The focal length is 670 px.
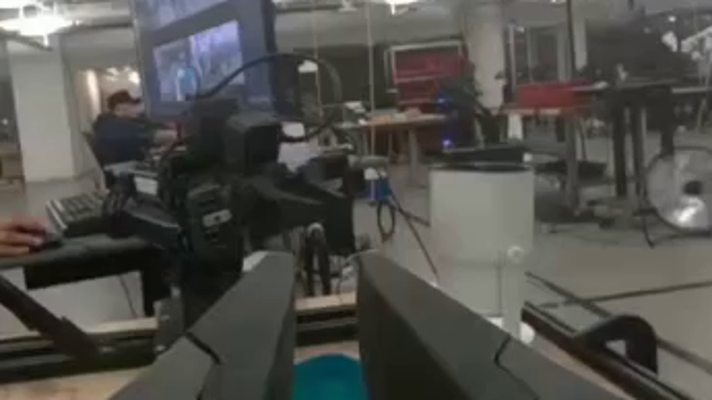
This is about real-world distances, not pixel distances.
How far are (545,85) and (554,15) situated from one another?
0.420m

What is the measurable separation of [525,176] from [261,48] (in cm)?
53.1

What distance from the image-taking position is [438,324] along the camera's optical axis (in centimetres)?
8.2

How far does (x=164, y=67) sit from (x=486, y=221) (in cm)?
95.1

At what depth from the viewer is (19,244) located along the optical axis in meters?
1.062

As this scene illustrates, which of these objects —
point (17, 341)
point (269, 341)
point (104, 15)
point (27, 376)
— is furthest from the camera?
point (104, 15)

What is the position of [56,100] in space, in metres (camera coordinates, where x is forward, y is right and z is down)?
(4.076, -1.923, -0.641)

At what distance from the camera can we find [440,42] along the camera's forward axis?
4.124 metres

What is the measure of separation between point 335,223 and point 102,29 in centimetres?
394.6

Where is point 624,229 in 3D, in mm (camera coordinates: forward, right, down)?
(4182, 1546, 168)

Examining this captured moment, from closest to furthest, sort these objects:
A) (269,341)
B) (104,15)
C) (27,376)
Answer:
(269,341)
(27,376)
(104,15)

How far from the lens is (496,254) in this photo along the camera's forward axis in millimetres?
703

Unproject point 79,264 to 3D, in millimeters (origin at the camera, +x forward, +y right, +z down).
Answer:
(1076, -462, 110)

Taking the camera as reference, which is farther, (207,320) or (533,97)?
(533,97)

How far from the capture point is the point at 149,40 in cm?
149.0

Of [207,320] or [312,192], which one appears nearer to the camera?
[207,320]

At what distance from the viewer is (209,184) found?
1.967ft

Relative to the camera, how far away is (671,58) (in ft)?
13.512

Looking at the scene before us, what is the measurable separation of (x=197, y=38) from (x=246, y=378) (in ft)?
4.205

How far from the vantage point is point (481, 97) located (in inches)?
164.35

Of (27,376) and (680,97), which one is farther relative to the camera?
(680,97)

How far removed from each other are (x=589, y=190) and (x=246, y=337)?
14.314ft

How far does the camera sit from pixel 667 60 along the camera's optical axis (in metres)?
4.120
